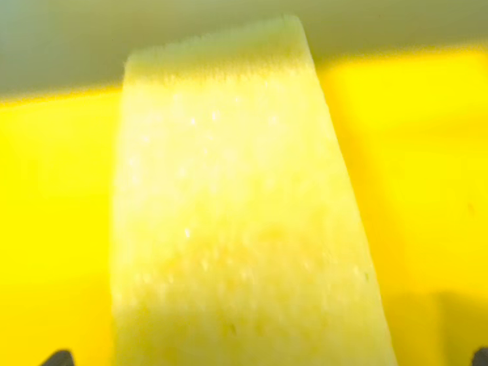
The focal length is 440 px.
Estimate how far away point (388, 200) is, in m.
0.143
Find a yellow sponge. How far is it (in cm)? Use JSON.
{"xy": [244, 281], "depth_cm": 11.4}
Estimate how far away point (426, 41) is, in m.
0.178
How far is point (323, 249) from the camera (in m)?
0.114
